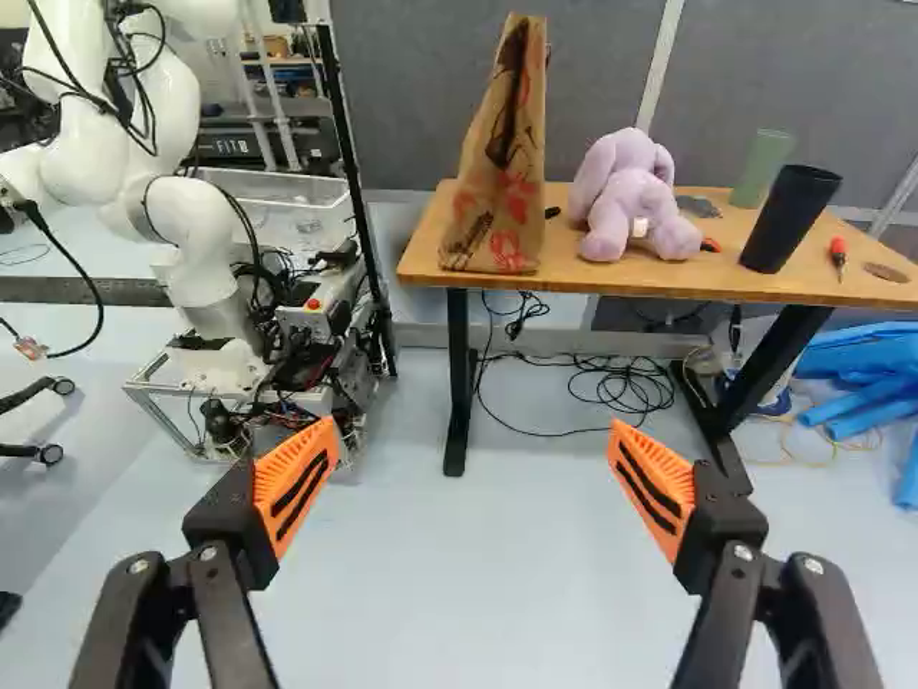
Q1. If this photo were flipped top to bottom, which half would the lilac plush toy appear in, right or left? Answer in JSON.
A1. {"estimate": "right"}

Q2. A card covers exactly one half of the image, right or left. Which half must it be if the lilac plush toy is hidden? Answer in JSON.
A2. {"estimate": "right"}

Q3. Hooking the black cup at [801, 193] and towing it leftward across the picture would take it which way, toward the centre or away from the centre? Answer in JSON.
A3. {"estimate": "toward the centre"}

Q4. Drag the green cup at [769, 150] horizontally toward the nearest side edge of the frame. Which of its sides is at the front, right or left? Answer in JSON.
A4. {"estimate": "right"}

